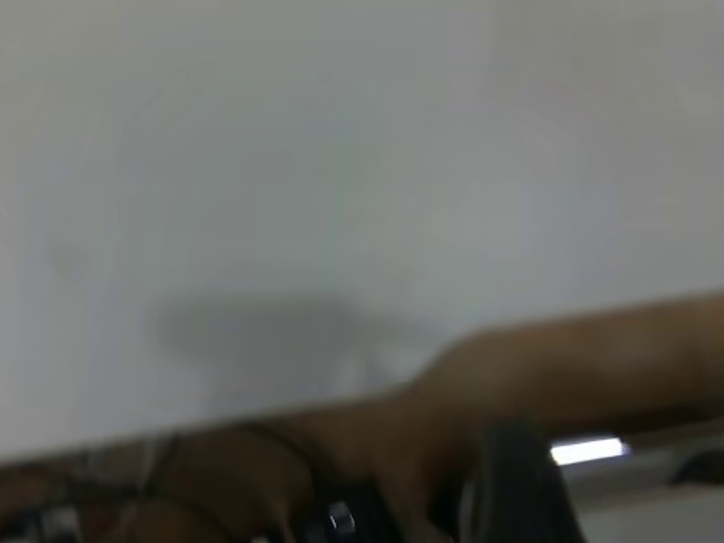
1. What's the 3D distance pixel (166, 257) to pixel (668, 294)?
about 10.2 inches
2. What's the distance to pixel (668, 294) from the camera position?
about 19.7 inches
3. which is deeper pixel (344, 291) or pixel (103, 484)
pixel (103, 484)
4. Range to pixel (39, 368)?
about 19.5 inches
